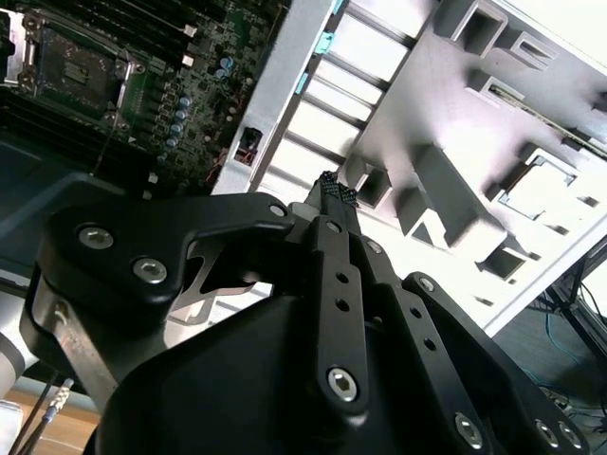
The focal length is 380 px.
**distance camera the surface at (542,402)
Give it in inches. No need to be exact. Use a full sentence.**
From the lens, the surface at (542,402) is about 3 in away.

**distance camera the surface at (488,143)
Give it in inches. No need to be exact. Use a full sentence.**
From the lens, the surface at (488,143) is about 14 in away.

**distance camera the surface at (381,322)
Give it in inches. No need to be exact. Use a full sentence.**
From the lens, the surface at (381,322) is about 4 in away.

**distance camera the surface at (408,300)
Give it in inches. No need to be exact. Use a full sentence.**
From the lens, the surface at (408,300) is about 4 in away.

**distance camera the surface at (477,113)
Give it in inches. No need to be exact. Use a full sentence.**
From the lens, the surface at (477,113) is about 13 in away.

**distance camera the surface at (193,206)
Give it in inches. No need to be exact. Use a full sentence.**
From the lens, the surface at (193,206) is about 4 in away.

